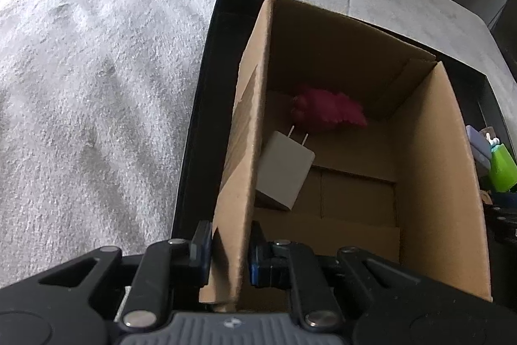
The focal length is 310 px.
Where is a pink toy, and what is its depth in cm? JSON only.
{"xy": [317, 111], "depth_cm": 23.9}
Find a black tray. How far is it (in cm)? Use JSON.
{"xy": [236, 9], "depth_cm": 33.5}
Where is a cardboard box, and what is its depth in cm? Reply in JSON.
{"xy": [394, 188], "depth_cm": 25.2}
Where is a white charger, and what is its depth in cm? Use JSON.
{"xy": [285, 162], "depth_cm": 22.1}
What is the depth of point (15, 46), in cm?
28.5
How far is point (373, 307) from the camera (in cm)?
6.0
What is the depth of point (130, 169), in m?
0.235
